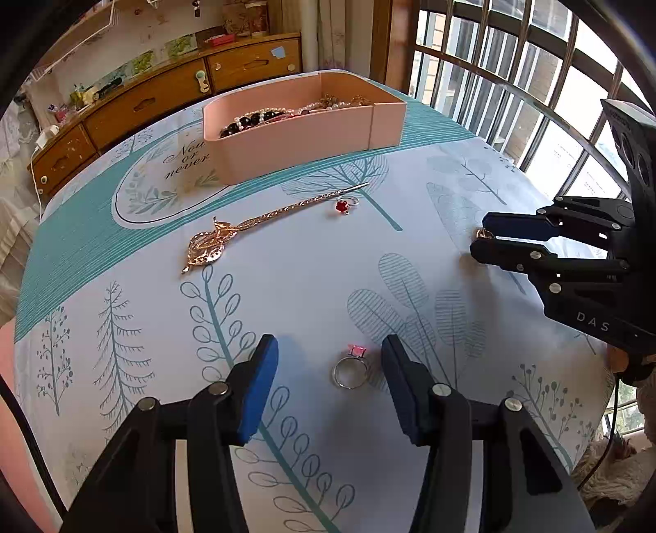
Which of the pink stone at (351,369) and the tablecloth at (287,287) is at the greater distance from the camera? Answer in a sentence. Of the pink stone at (351,369) and the tablecloth at (287,287), the more distant from the viewpoint is the tablecloth.
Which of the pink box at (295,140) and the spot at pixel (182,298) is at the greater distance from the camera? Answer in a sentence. Of the pink box at (295,140) and the spot at pixel (182,298), the more distant from the viewpoint is the pink box at (295,140).
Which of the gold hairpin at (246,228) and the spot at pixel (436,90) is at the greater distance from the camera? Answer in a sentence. Of the gold hairpin at (246,228) and the spot at pixel (436,90), the more distant from the viewpoint is the spot at pixel (436,90).
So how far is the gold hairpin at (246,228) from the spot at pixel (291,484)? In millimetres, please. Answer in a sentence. The gold hairpin at (246,228) and the spot at pixel (291,484) sit about 158 mm from each other.
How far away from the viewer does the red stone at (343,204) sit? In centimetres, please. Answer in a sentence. In this image, the depth of the red stone at (343,204) is roughly 16.5 cm.
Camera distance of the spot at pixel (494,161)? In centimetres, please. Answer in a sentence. The camera is separated from the spot at pixel (494,161) by 22.1 cm.
